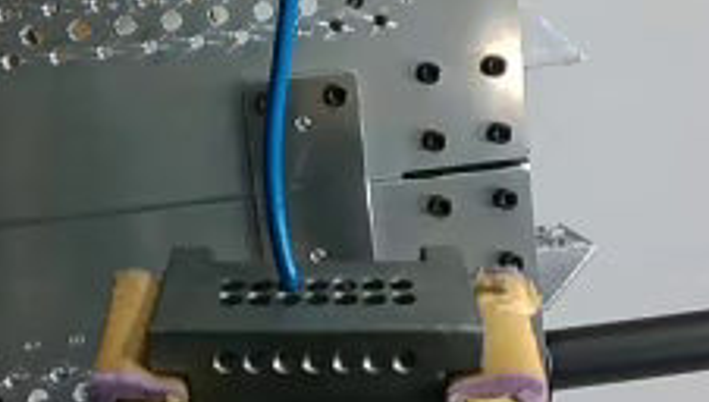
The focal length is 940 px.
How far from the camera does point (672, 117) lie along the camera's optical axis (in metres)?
0.462

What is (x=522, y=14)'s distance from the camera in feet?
1.422

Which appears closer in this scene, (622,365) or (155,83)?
(155,83)

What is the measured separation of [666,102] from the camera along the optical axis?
0.460 metres

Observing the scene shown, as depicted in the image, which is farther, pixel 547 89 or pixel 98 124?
pixel 547 89

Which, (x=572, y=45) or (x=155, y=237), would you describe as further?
(x=572, y=45)

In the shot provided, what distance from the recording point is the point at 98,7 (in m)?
0.396

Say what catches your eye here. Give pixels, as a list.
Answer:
- dark connector (315,321)
- blue cable (280,80)

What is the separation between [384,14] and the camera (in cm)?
41.1

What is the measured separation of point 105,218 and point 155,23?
0.288ft

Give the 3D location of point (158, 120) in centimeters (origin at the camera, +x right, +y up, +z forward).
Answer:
(-8.5, 3.5, 40.6)

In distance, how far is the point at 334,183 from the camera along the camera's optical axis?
1.364 ft

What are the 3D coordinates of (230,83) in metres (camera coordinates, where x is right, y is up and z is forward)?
(-0.054, 0.051, 0.408)

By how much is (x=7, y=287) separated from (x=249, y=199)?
11.3cm

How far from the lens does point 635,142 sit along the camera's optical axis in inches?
18.19

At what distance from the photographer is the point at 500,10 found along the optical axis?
0.416m

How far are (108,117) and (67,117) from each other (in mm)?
17

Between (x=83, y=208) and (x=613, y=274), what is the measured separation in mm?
257
